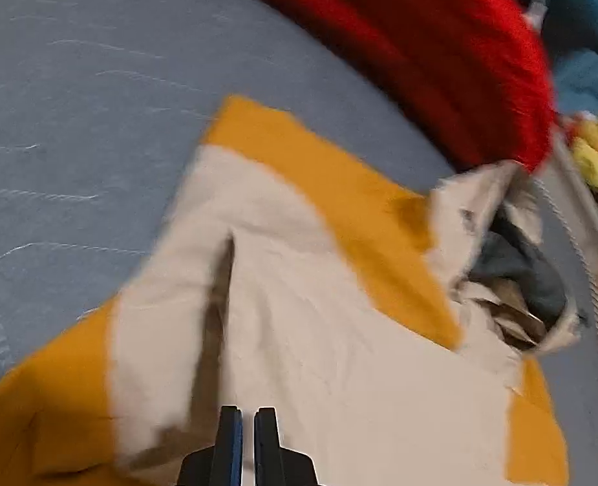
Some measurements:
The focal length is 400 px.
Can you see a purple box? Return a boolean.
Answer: false
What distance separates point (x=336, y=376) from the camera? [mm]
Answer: 220 mm
